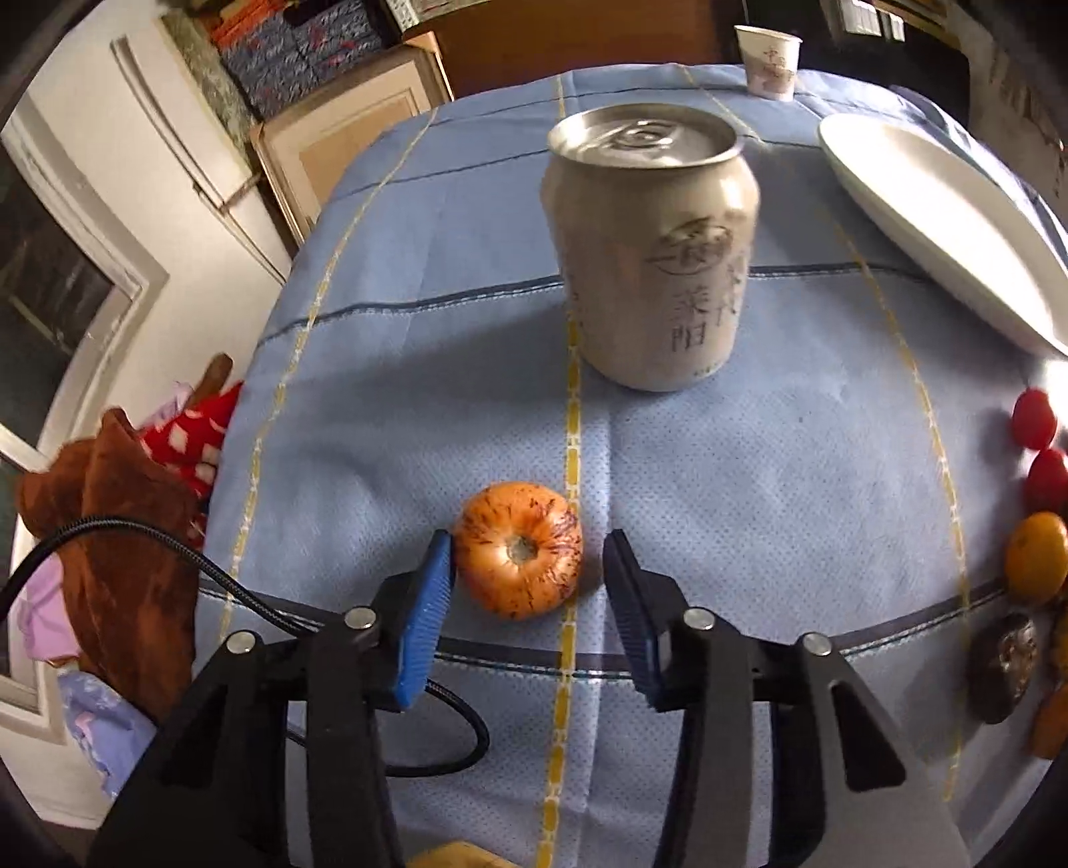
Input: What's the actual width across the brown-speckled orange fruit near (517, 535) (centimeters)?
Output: 3.7 cm
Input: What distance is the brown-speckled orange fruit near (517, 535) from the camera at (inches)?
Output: 4.5 in
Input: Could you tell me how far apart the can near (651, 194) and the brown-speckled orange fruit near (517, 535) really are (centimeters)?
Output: 9.6 cm
